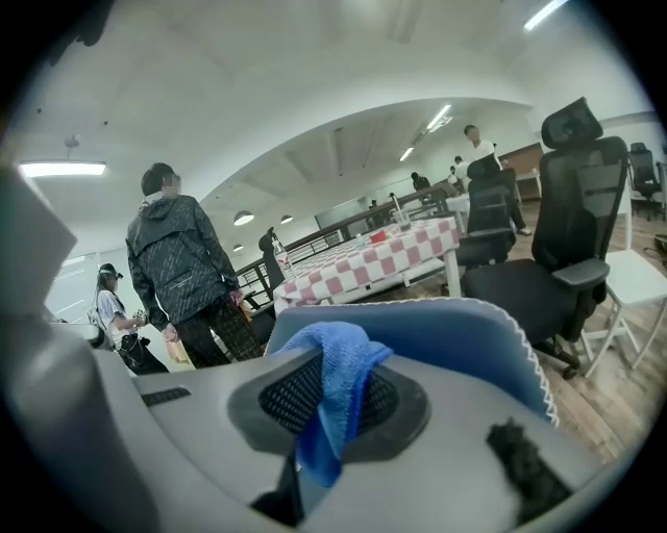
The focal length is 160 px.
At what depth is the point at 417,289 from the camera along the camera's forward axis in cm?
160.8

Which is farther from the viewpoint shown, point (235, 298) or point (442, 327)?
point (235, 298)

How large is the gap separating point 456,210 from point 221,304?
250.5 centimetres

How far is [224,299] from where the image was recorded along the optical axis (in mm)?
728

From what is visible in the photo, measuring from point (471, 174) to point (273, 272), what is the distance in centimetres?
202.6

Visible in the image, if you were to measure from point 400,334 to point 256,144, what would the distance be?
2405 millimetres

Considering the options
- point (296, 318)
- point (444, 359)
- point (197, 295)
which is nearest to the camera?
point (444, 359)

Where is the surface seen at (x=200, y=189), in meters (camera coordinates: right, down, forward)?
(-1.953, -1.130, 1.711)

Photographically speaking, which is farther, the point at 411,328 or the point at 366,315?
the point at 366,315

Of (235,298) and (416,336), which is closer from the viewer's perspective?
(416,336)

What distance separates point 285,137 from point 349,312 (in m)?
2.197

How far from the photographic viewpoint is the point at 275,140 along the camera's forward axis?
1.528 m

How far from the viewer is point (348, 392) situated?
3.16 inches

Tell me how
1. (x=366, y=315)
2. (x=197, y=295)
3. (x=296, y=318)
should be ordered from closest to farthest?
1. (x=366, y=315)
2. (x=296, y=318)
3. (x=197, y=295)

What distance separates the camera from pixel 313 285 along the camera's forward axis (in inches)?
29.87

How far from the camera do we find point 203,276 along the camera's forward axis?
0.641m

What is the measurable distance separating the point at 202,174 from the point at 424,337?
2913 mm

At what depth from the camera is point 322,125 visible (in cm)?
146.7

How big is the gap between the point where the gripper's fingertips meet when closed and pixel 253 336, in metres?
0.906

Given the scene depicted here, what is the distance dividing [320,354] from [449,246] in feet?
2.869

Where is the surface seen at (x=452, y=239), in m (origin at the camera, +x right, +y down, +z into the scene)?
(0.605, -0.147, 0.701)

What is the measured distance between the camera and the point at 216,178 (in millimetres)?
1667

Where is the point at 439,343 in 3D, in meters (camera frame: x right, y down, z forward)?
(0.074, 0.053, 0.094)

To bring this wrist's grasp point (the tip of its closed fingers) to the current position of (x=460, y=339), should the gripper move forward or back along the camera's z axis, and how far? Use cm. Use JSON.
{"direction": "back", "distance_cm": 2.1}

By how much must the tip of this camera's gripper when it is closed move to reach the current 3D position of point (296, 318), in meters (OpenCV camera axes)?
(-0.044, 0.011, 0.086)

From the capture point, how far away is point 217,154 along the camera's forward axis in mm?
1608

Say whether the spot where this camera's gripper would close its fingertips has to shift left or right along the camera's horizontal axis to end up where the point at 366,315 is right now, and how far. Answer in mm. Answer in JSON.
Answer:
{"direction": "right", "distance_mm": 34}
